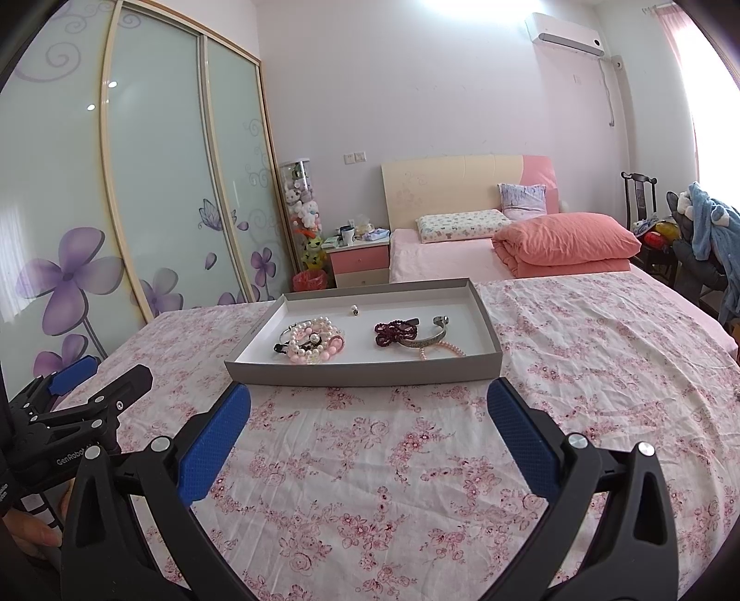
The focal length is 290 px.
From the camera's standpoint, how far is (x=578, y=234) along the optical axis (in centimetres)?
100.2

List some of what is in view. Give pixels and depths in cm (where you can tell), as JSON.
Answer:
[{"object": "bed", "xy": [443, 263], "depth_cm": 148.2}, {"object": "pink nightstand", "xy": [361, 266], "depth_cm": 212.7}, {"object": "tray", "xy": [365, 375], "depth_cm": 29.3}, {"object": "dark red beaded bracelet", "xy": [393, 331]}, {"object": "pink floral cloth", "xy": [577, 370], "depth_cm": 25.2}, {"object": "silver cuff", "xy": [441, 334], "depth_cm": 35.1}]

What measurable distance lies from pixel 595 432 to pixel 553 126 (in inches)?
107.04

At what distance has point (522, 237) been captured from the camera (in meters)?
1.094

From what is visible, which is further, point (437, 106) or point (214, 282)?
point (437, 106)

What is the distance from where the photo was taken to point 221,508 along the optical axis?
0.172m

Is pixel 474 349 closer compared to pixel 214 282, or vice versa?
pixel 474 349

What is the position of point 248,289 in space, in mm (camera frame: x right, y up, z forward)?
(-776, 71, 1719)

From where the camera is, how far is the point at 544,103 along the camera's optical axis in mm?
1708

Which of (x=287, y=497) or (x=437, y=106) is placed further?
(x=437, y=106)

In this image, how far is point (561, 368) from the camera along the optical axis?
263 millimetres

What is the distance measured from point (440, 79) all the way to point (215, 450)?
8.529 feet

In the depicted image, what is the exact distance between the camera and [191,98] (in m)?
1.100

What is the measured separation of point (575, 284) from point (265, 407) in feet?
1.778

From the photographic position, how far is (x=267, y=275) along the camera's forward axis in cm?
202.2

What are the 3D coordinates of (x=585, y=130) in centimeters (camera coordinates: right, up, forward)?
(202.3, 158.8, 172.5)

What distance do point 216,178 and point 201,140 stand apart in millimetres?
263

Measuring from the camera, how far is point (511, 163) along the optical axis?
1939 mm
